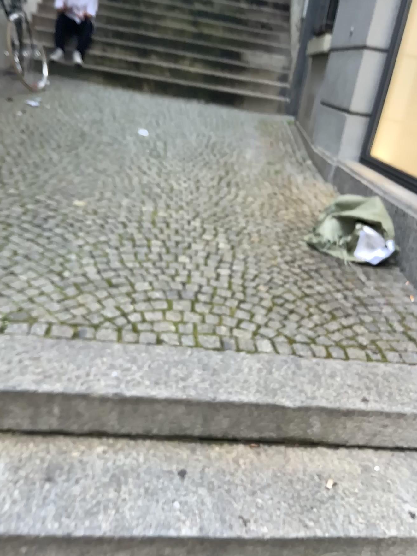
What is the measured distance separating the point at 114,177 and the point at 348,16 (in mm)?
2152

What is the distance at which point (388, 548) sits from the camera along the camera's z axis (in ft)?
4.13

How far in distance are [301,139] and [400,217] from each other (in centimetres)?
207

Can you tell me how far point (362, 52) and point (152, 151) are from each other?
1555 mm

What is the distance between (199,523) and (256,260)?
124 cm

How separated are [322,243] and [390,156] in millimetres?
1498

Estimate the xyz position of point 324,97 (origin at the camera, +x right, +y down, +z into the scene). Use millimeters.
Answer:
(859, -1334, 3765)

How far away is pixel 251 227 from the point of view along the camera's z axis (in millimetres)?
2571

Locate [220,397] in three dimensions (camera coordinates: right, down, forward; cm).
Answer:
(3, 33, 141)

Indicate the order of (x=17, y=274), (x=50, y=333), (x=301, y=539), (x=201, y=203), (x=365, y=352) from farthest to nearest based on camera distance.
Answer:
(x=201, y=203) > (x=17, y=274) > (x=365, y=352) > (x=50, y=333) > (x=301, y=539)

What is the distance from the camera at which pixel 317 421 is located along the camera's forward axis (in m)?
1.43

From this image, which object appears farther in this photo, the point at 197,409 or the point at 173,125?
the point at 173,125

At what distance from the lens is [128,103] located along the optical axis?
4.39 metres

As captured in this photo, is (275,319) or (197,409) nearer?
(197,409)

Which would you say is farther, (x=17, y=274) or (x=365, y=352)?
(x=17, y=274)

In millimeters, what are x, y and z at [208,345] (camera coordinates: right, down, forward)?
(2, 211, 1598)

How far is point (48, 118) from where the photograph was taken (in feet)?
12.0

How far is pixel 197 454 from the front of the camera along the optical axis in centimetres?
136

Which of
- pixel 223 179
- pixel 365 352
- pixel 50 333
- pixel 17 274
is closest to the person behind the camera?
pixel 50 333

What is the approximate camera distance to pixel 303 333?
1739 millimetres

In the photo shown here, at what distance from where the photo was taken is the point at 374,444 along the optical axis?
1497 millimetres

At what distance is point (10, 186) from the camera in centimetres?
257

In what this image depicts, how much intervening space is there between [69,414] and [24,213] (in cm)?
127
